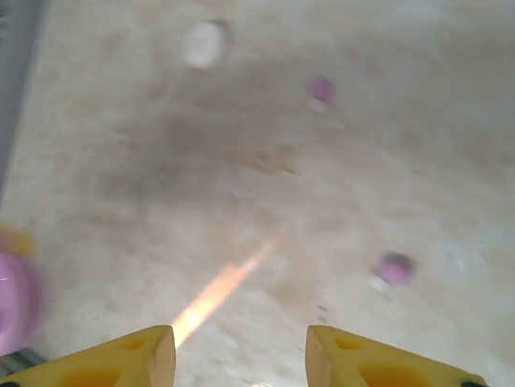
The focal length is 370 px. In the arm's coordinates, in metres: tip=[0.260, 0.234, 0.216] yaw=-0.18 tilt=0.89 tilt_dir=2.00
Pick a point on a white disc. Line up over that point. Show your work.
White disc: at (204, 43)
Going straight down, the gripper lands at: (406, 311)
Offset right in the picture ≈ -0.161 m
Offset up in the picture ≈ 0.260 m
Picture right, in the arm's axes = (cos(yaw), sin(yaw)) = (cos(-0.18), sin(-0.18)) = (0.984, -0.179)
Picture up, in the arm's axes = (-sin(yaw), cos(yaw)) = (0.179, 0.984)
Move = offset right × picture right + offset up × picture up = -0.161 × (0.984, -0.179) + 0.260 × (0.179, 0.984) = (-0.112, 0.285) m
New position = tip + move = (0.260, 0.234) + (-0.112, 0.285) = (0.148, 0.519) m
Length of the move = √((-0.112)² + 0.285²) = 0.306 m
Lined up before moving (within 0.02 m)? 0.306 ≥ 0.02, so no
